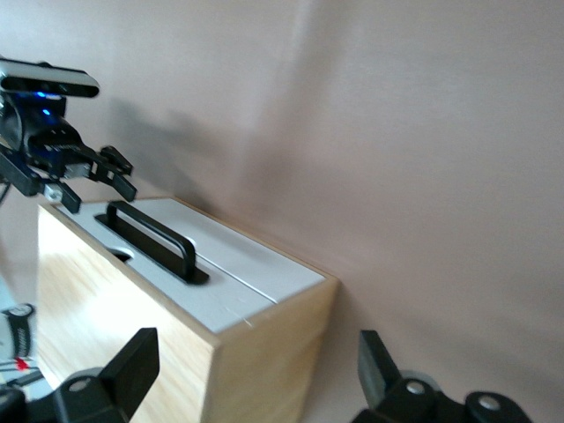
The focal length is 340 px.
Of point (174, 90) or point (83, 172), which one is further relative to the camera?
point (174, 90)

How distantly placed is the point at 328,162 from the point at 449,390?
0.281 metres

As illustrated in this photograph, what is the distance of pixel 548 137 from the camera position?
0.285m

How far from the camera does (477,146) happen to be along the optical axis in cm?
31.7

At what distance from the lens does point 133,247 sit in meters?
0.381

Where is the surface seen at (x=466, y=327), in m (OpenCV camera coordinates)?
(0.182, 0.114, 0.338)

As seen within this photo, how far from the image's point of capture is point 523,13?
0.287 metres

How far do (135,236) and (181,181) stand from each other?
206 millimetres

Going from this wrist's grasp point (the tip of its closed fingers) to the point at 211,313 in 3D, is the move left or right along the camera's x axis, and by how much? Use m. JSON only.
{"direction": "left", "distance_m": 0.052}

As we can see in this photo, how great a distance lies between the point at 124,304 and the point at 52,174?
23.0cm

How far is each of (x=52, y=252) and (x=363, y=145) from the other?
407mm

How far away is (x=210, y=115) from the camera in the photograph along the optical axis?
1.737 feet

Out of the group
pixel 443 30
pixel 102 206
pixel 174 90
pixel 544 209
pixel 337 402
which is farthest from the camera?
pixel 174 90

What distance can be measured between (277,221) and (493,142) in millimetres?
268

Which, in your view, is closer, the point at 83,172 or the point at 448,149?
the point at 448,149

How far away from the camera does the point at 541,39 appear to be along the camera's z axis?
0.924 feet

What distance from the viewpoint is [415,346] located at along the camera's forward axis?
1.217ft

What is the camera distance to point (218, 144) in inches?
20.60

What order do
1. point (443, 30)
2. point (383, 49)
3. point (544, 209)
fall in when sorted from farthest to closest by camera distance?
point (383, 49), point (443, 30), point (544, 209)

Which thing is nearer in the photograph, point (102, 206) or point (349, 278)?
point (349, 278)

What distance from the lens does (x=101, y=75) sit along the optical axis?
715 millimetres

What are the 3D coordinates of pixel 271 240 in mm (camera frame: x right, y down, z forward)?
(-17, 38, 478)

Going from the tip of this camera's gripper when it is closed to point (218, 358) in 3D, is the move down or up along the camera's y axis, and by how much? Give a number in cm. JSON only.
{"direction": "down", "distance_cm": 5.4}

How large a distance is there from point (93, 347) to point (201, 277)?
6.43 inches

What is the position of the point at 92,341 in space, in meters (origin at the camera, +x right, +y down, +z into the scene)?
(-0.217, 0.146, 0.383)

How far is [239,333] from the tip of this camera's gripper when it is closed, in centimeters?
12.7

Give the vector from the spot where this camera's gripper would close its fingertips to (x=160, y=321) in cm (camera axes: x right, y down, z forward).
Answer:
(-9.6, 3.4, 12.9)
